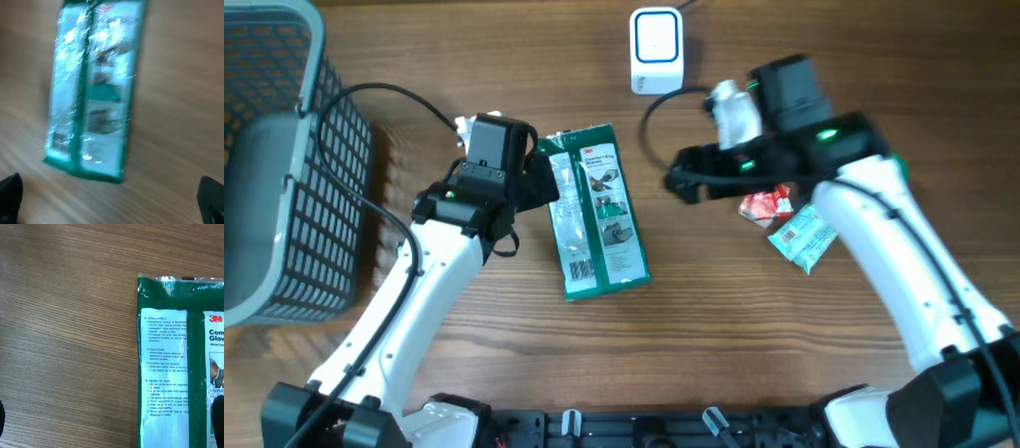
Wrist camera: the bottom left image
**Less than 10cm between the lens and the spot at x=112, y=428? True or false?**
false

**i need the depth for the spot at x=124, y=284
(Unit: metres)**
about 0.244m

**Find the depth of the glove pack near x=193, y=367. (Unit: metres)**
about 0.223m

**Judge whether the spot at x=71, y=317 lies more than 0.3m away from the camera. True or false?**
false

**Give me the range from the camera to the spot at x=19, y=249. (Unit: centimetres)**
about 24.2cm

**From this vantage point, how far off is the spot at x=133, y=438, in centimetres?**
about 22.3cm

